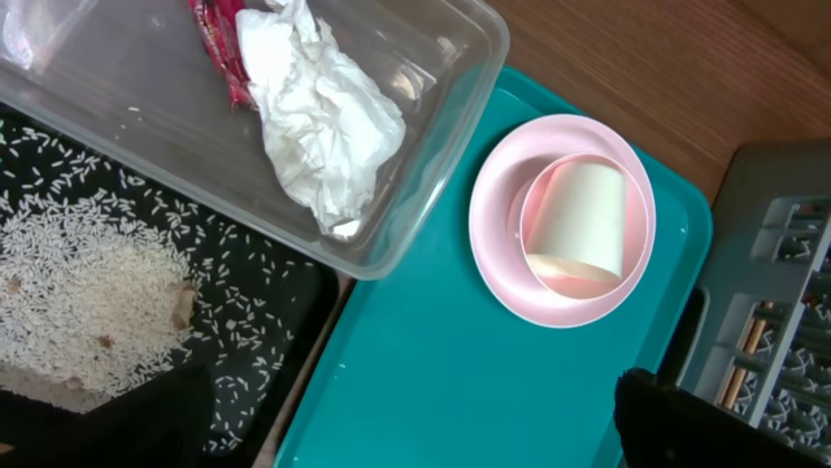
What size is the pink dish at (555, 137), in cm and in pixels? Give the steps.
True span ≈ 18.8 cm
Edges: (562, 115), (562, 326)
Span in pixels = 326 - 115 = 211 px
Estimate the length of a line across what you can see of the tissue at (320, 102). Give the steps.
True span ≈ 8.7 cm
Edges: (265, 150), (360, 69)
Span in pixels = √((360 - 265)² + (150 - 69)²) = 125 px
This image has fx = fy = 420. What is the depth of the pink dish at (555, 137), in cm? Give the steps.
Distance = focal length · true span / span in pixels = 420 · 18.8 / 211 = 37.4 cm
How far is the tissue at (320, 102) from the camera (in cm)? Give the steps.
Distance = focal length · true span / span in pixels = 420 · 8.7 / 125 = 29.2 cm
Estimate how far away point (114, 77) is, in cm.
29.5
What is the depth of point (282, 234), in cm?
24.6
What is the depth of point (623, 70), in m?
0.404
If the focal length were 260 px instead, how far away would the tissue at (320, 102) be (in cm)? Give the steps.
Distance = focal length · true span / span in pixels = 260 · 8.7 / 125 = 18.1 cm
